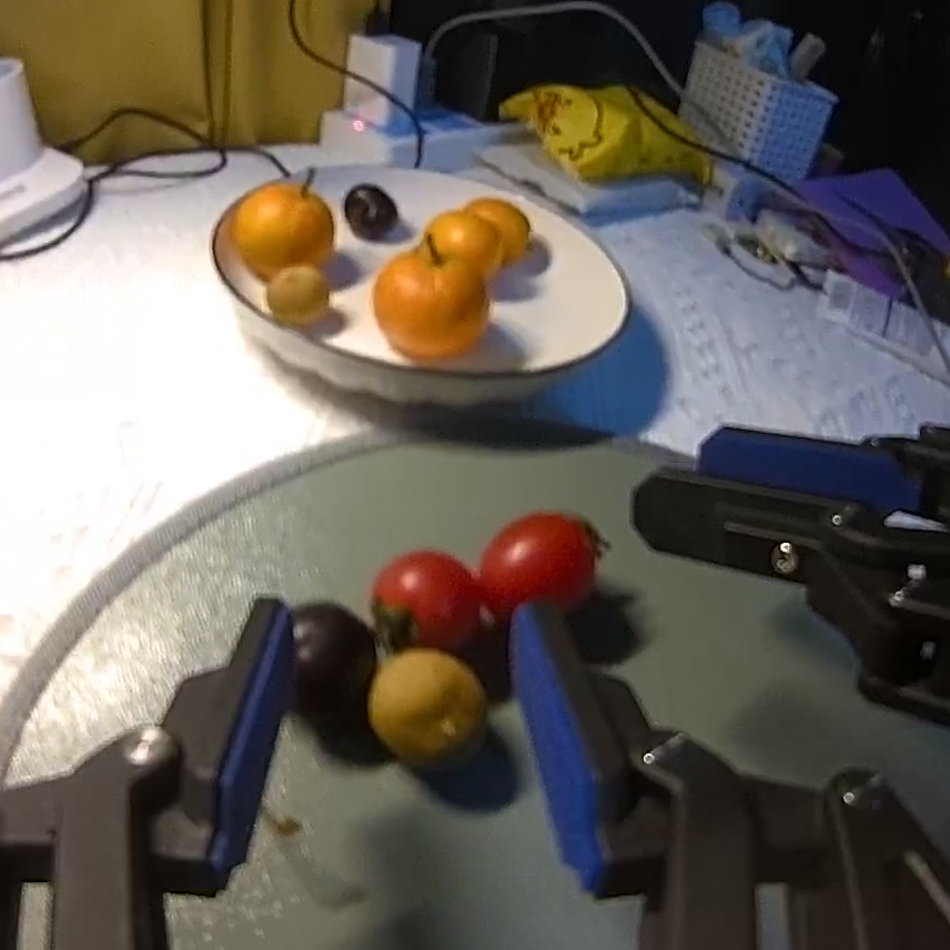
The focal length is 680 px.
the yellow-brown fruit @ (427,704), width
0.026 metres.
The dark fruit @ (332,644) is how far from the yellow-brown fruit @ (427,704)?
0.025 metres.
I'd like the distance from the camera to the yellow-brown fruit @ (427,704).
0.138 metres.
